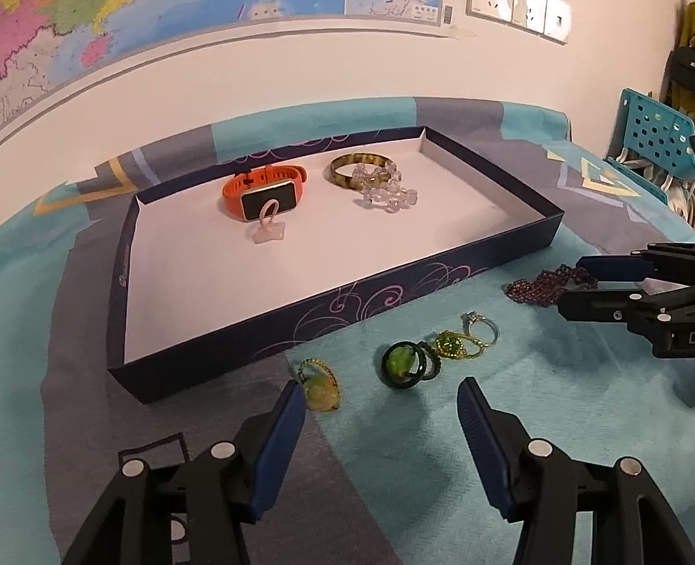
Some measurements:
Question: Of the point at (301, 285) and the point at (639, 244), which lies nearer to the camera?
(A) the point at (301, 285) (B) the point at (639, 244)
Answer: (A) the point at (301, 285)

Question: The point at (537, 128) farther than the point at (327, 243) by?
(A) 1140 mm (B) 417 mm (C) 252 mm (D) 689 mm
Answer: (C) 252 mm

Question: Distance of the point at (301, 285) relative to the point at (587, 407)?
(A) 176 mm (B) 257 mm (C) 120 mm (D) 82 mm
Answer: (A) 176 mm

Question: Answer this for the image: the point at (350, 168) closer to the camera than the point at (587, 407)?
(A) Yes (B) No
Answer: (B) No

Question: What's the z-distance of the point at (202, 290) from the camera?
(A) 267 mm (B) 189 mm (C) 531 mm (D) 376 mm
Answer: (B) 189 mm

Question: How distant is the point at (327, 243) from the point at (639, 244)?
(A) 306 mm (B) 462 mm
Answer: (A) 306 mm

